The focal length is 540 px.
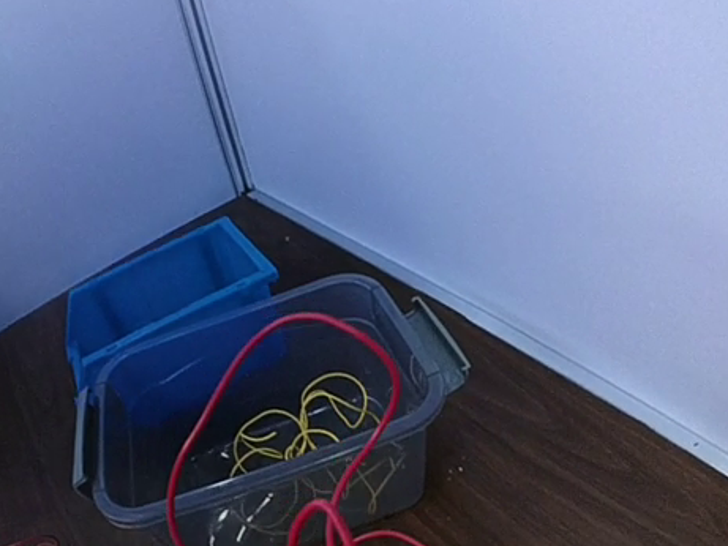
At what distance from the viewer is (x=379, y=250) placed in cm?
72.1

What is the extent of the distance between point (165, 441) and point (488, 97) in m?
0.419

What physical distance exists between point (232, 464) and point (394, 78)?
41.4cm

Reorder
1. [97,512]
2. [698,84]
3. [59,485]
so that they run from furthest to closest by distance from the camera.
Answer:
[59,485]
[97,512]
[698,84]

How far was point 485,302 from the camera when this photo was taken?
59.2 cm

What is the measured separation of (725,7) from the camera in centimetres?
25.2

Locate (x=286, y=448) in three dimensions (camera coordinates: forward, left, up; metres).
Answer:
(0.457, 0.069, -0.157)

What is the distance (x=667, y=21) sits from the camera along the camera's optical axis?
0.290 metres

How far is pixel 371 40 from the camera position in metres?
0.531

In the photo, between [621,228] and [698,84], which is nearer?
[698,84]

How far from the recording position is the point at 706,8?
0.861 feet

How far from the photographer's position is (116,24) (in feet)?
2.353

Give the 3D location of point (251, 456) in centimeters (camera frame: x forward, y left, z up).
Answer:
(45.6, 10.1, -16.5)

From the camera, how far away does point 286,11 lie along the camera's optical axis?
2.025 feet

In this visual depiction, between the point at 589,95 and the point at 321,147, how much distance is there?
1.366 ft

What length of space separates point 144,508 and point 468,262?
16.59 inches

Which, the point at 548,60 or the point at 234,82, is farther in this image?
the point at 234,82

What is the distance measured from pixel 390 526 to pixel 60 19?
799 mm

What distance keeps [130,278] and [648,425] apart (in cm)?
56.0

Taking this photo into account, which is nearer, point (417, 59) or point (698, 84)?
point (698, 84)

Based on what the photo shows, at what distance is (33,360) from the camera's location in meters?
0.629

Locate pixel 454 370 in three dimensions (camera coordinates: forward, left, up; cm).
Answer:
(37.0, -6.4, -6.8)

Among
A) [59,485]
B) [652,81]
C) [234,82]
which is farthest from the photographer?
[234,82]
